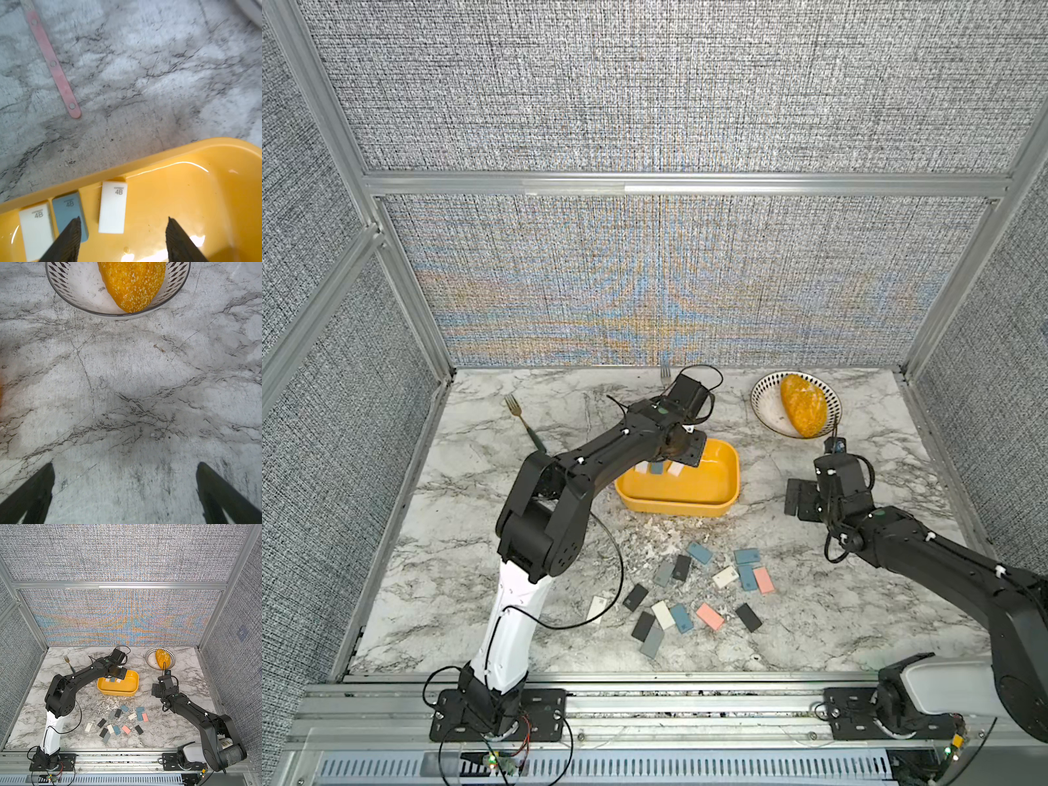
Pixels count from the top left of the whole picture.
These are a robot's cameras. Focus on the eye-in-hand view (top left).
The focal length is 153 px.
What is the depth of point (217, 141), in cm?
9.8
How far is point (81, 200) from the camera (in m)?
0.15
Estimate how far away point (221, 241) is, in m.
0.15
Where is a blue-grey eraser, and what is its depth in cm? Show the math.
Location: (68, 210)
Opposite edges: (56, 222), (84, 216)
Size in pixels = √((84 − 56)² + (222 − 216)²) = 29 px
Real size ≈ 2.6 cm
Distance from the camera = focal length × real size ÷ size in pixels = 153 × 2.6 ÷ 29 = 13.7 cm
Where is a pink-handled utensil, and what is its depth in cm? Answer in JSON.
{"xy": [51, 61], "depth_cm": 15.3}
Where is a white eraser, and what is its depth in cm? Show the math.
Location: (113, 207)
Opposite edges: (100, 206), (125, 208)
Size in pixels = √((125 − 100)² + (208 − 206)²) = 25 px
Real size ≈ 2.4 cm
Distance from the camera = focal length × real size ÷ size in pixels = 153 × 2.4 ÷ 25 = 14.7 cm
